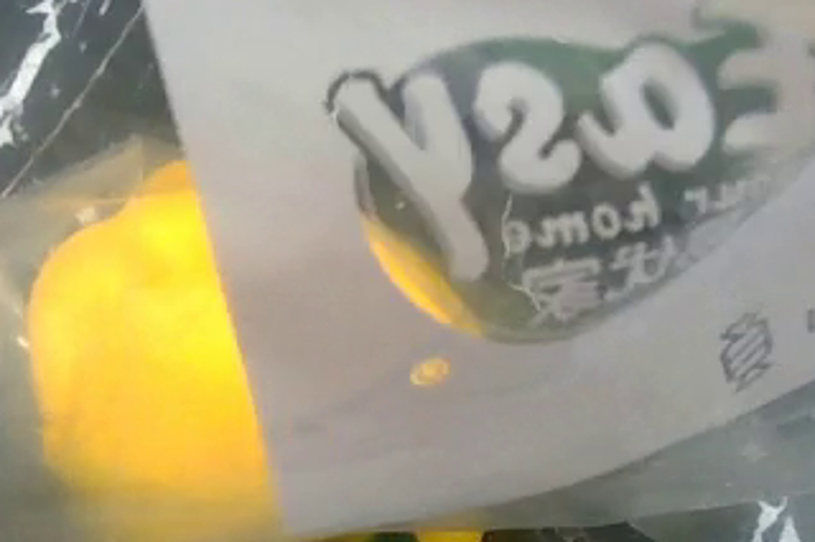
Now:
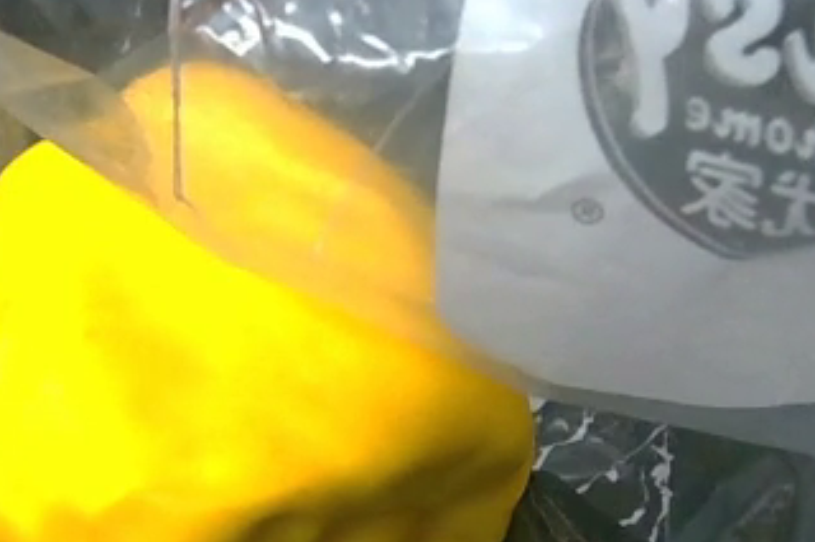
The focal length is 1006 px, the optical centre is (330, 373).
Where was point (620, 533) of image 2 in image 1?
on the gripper
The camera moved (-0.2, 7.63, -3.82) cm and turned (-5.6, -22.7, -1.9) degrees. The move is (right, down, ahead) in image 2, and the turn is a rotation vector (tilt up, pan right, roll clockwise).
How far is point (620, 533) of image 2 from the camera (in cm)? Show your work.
In image 1: it moves with the camera, so can't triangulate
Estimated depth ≈ 11.2 cm
